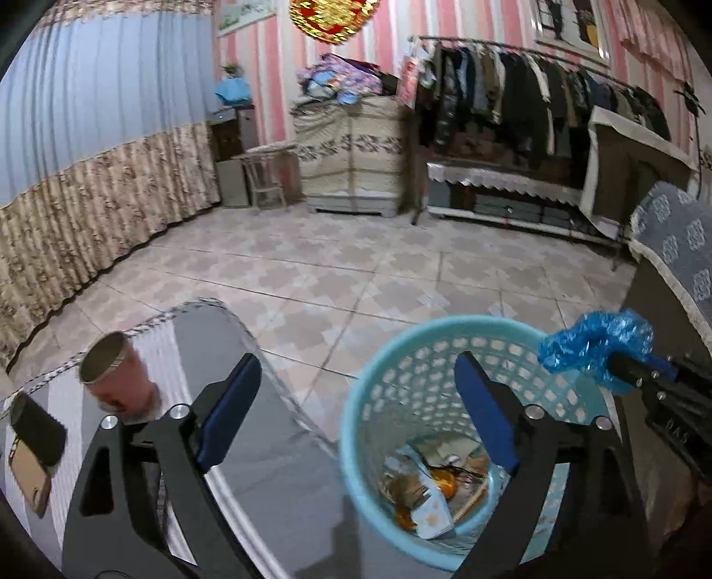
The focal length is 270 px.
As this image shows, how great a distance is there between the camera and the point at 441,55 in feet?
3.920

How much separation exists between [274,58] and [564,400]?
292.2cm

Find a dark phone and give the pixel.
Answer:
(38, 434)

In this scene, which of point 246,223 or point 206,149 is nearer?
point 246,223

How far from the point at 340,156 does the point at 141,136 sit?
5.902 ft

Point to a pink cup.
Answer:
(118, 379)

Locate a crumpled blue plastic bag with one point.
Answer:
(596,343)

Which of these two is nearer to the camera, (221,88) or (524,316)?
(524,316)

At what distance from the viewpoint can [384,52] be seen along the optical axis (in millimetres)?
1608

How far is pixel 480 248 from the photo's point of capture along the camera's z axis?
1.490m

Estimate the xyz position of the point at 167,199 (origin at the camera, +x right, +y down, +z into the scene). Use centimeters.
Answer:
(-175.6, -78.1, 203.6)

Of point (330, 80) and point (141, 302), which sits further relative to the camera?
point (330, 80)

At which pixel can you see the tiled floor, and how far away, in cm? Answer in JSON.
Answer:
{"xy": [356, 276], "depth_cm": 129.5}

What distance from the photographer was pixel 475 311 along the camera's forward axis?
3.399 feet

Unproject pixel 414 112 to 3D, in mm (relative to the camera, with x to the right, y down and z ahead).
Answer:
(376, -1098, 1498)

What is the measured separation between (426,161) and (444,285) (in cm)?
109.4

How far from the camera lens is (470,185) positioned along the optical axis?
1673 mm

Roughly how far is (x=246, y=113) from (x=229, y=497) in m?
2.794

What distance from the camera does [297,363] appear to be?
0.870 metres

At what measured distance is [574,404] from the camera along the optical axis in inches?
7.60

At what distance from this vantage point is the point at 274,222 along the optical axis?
79.27 inches

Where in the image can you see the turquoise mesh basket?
[356,428]
